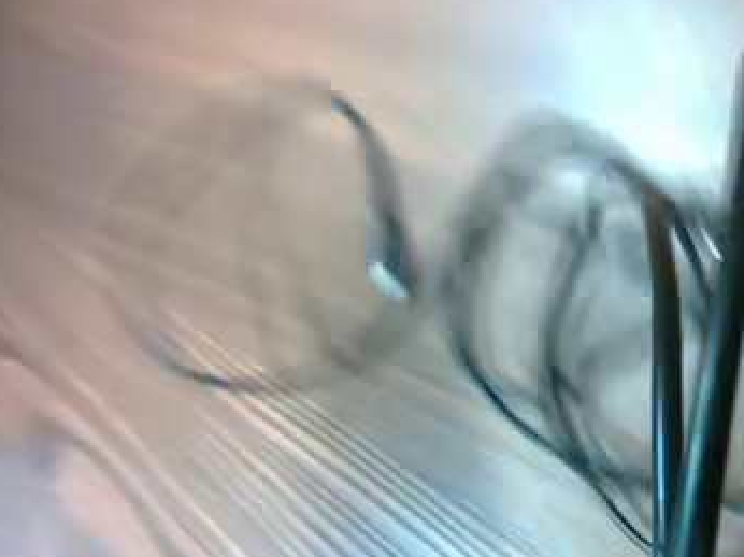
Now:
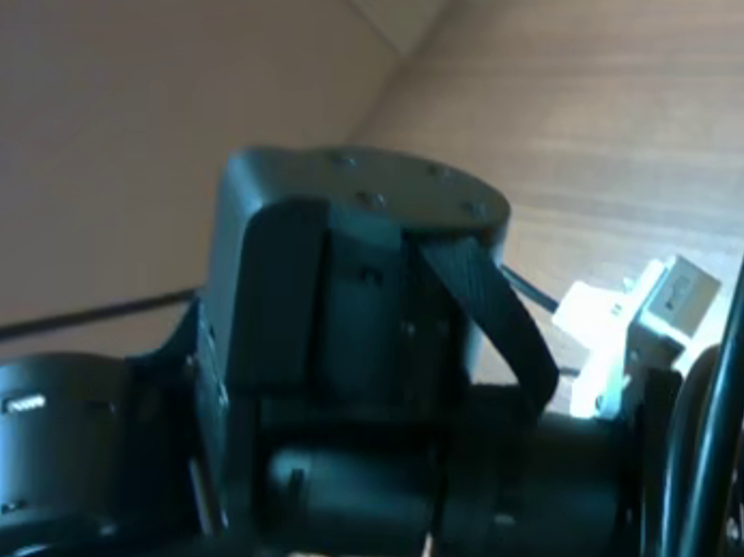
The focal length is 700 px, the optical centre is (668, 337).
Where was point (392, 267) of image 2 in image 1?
moved
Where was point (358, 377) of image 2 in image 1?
moved
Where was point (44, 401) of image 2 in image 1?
moved
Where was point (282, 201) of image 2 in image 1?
moved
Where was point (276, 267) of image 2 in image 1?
moved
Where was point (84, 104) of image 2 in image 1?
out of view
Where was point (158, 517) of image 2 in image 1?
moved
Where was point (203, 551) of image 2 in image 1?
moved
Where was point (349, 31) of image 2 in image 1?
out of view
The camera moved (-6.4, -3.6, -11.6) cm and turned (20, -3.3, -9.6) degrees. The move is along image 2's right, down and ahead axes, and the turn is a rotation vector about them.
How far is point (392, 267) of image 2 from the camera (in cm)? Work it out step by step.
In image 1: it moved, so can't triangulate
Depth by eye ≈ 17.4 cm
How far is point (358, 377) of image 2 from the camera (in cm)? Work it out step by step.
In image 1: it moved, so can't triangulate
Depth by eye ≈ 18.3 cm
